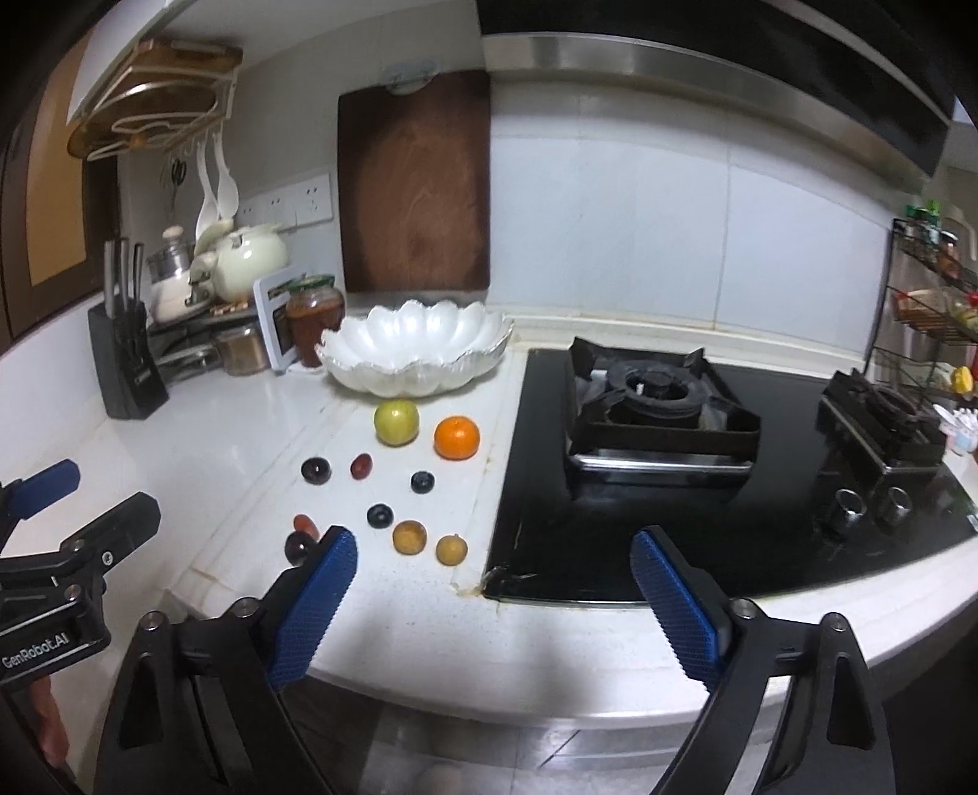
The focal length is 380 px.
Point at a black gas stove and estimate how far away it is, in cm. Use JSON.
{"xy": [796, 509], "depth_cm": 27.4}
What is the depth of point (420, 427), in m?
0.422
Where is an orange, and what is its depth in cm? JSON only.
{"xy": [456, 434], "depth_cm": 35.7}
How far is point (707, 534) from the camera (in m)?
0.266
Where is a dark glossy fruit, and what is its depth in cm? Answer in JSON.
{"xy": [317, 470], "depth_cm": 33.0}
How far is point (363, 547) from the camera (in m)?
0.276
